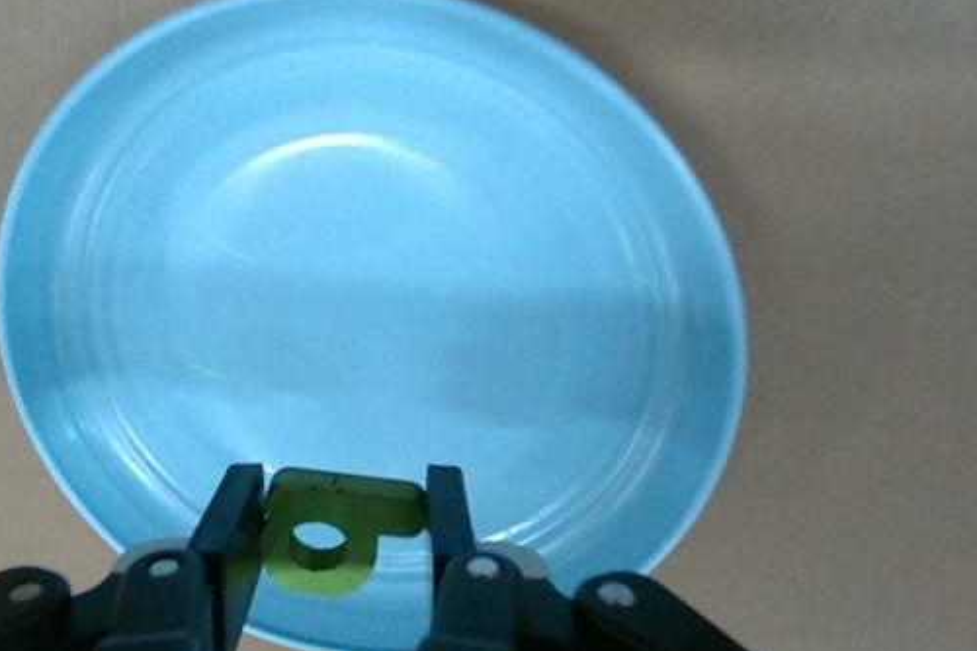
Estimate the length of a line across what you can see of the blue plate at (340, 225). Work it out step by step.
Real size ~ 18.9 cm
Edges: (1, 241), (744, 313)
Size in the image = sqrt((744 - 1)**2 + (313 - 241)**2) = 746 px
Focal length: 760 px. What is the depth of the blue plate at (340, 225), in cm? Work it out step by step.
Depth = focal length * real size / size in the image = 760 * 18.9 / 746 = 19.3 cm
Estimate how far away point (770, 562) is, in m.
0.232
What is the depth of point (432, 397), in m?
0.223
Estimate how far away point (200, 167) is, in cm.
20.7
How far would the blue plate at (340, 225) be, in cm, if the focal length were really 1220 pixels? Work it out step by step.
Depth = focal length * real size / size in the image = 1220 * 18.9 / 746 = 30.9 cm
